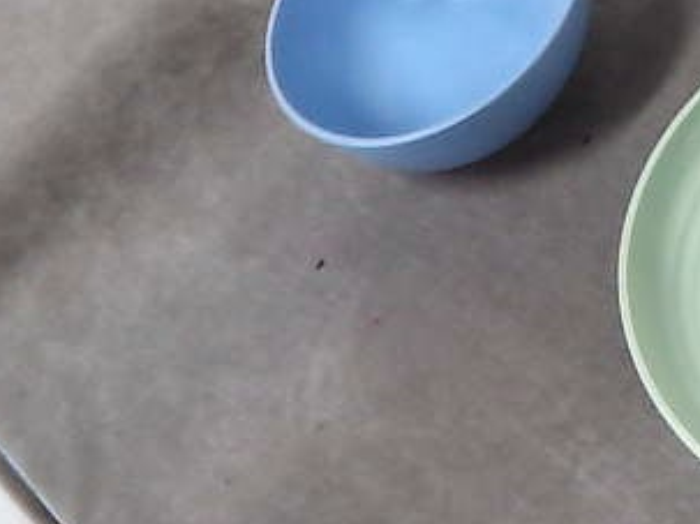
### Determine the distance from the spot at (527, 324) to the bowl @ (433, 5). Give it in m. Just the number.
0.165

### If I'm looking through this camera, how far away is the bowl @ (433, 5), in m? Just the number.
0.470

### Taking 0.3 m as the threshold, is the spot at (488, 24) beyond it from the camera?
yes

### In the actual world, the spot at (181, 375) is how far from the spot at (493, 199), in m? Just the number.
0.151

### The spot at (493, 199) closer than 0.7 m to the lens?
yes

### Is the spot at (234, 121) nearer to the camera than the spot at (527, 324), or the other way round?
spot at (527, 324)

